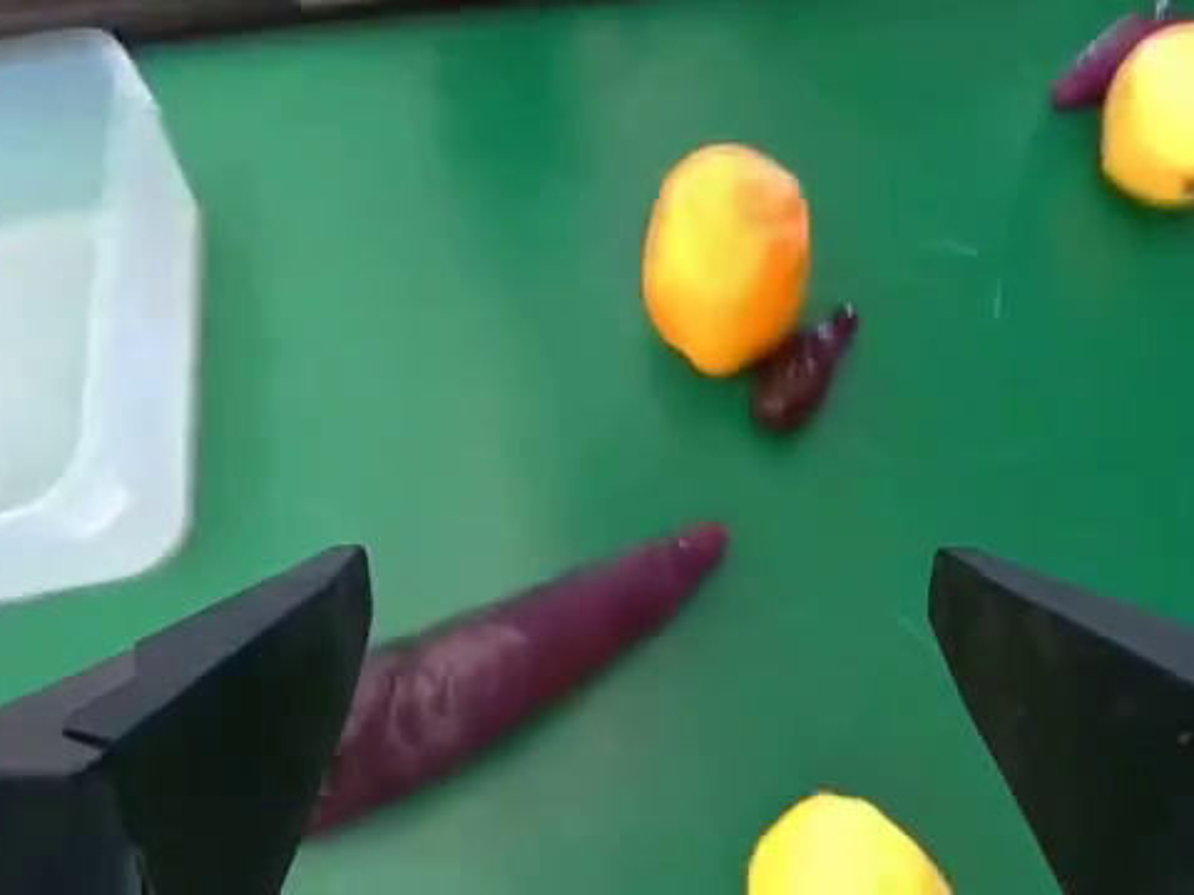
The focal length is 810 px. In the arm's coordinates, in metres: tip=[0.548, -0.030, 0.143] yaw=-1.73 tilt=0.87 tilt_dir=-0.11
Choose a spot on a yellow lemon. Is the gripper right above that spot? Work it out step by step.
Yellow lemon: at (837, 849)
Where the gripper would land: (651, 763)
Offset right in the picture: about 0.041 m
Offset up in the picture: about -0.025 m
Picture right, in the arm's axes = (cos(yaw), sin(yaw)) = (cos(-1.73), sin(-1.73)) = (-0.159, -0.987)
Picture up, in the arm's axes = (-sin(yaw), cos(yaw)) = (0.987, -0.159)
Move = offset right * picture right + offset up * picture up = 0.041 * (-0.159, -0.987) + (-0.025) * (0.987, -0.159) = (-0.031, -0.036) m
New position = tip + move = (0.548, -0.030) + (-0.031, -0.036) = (0.517, -0.066) m
Length of the move = sqrt((-0.031)^2 + (-0.036)^2) = 0.048 m
Lined up (within 0.02 m)? 0.048 >= 0.02, so no
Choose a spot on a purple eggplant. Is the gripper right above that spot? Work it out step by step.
Purple eggplant: at (466, 679)
Where the gripper would land: (651, 763)
Offset right in the picture: about -0.047 m
Offset up in the picture: about 0.015 m
Picture right, in the arm's axes = (cos(yaw), sin(yaw)) = (cos(-1.73), sin(-1.73)) = (-0.159, -0.987)
Picture up, in the arm's axes = (-sin(yaw), cos(yaw)) = (0.987, -0.159)
Move = offset right * picture right + offset up * picture up = -0.047 * (-0.159, -0.987) + 0.015 * (0.987, -0.159) = (0.022, 0.044) m
New position = tip + move = (0.548, -0.030) + (0.022, 0.044) = (0.570, 0.014) m
Length of the move = sqrt(0.022^2 + 0.044^2) = 0.049 m
Lined up (within 0.02 m)? 0.049 >= 0.02, so no
